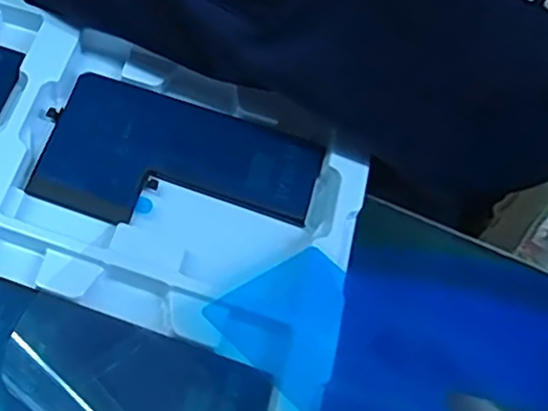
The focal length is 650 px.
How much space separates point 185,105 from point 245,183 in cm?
4.3

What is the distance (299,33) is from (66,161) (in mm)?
102

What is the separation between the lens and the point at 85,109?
26.4cm

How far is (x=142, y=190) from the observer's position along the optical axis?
0.843 feet

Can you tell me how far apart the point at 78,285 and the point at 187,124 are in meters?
0.085

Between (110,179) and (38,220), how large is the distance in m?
0.034

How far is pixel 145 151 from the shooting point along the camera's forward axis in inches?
10.40

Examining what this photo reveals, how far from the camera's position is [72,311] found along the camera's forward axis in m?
0.226

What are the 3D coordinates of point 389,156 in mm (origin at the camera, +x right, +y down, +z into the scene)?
(43, -20, 284)

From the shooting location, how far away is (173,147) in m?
0.269

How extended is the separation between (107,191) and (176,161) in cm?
3.2

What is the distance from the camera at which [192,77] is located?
28.8 centimetres

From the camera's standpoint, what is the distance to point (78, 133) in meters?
0.259

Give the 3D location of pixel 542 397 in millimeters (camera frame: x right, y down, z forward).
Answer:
(92, 69, 268)

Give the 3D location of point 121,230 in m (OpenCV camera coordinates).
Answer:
(-0.059, 0.010, 0.245)

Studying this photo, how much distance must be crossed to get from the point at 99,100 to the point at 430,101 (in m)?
0.127

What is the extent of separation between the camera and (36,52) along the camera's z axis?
263 millimetres

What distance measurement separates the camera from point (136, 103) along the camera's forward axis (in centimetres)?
27.1
